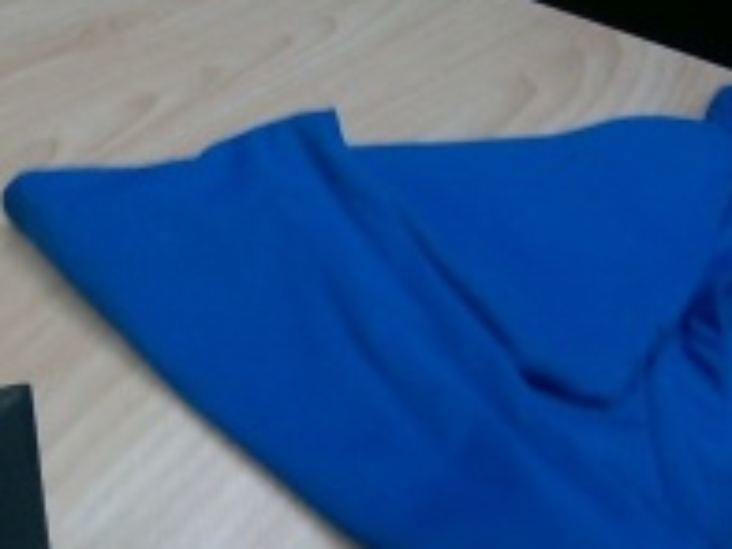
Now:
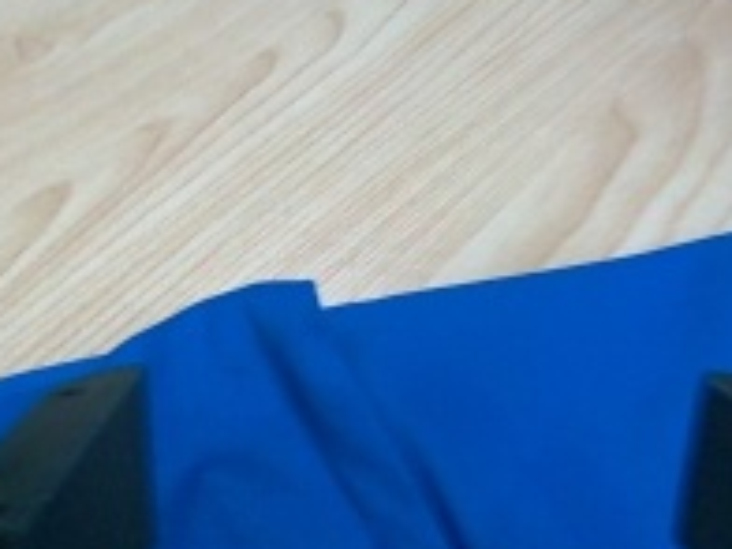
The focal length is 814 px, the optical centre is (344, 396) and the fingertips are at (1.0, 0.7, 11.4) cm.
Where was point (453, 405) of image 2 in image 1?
[422, 189]
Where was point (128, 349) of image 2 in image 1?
[212, 152]
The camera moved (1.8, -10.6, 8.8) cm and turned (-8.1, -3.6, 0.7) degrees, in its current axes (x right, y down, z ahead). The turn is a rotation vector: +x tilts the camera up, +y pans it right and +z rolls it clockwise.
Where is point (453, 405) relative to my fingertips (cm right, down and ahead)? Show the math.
Same point in image 1: (422, 189)
Lens distortion: small
Without the rotation = (422, 189) rotated by (8.1, 3.6, -0.7) degrees = (476, 57)
Parallax in y = 57 - 405 = -348 px
Pixels from centre = 57 - 396 = -339 px
Depth = (focal length · move down - pixels from centre · move ahead) / parallax = (814 · (-10.6) - (-339) · 8.8) / (-348) = (-8628.4 - (-2983.2)) / (-348) = -5645.2 / (-348) = 16.2 cm
Right of the camera = (x - centre x) · depth / focal length = (453 - 344) · 16.2 / 814 = 2.2 cm
Down from the camera = (y - centre y) · depth / focal length = (405 - 396) · 16.2 / 814 = 0.2 cm
From the fingertips = (right, down, depth) - fingertips = (2.2, 0.2, 16.2) - (1.0, 0.7, 11.4) = (1.2, -0.5, 4.8) cm
Between the fingers? no
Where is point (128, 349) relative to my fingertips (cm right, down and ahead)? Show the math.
Same point in image 1: (212, 152)
Lens distortion: small
Without the rotation = (212, 152) rotated by (8.1, 3.6, -0.7) degrees = (255, 24)
Parallax in y = 24 - 349 = -325 px
Pixels from centre = 24 - 396 = -372 px
Depth = (focal length · move down - pixels from centre · move ahead) / parallax = (814 · (-10.6) - (-372) · 8.8) / (-325) = (-8628.4 - (-3273.6)) / (-325) = -5354.8 / (-325) = 16.5 cm
Right of the camera = (x - centre x) · depth / focal length = (128 - 344) · 16.5 / 814 = -4.4 cm
Down from the camera = (y - centre y) · depth / focal length = (349 - 396) · 16.5 / 814 = -1.0 cm
From the fingertips = (right, down, depth) - fingertips = (-4.4, -1.0, 16.5) - (1.0, 0.7, 11.4) = (-5.4, -1.7, 5.1) cm
Between the fingers? no
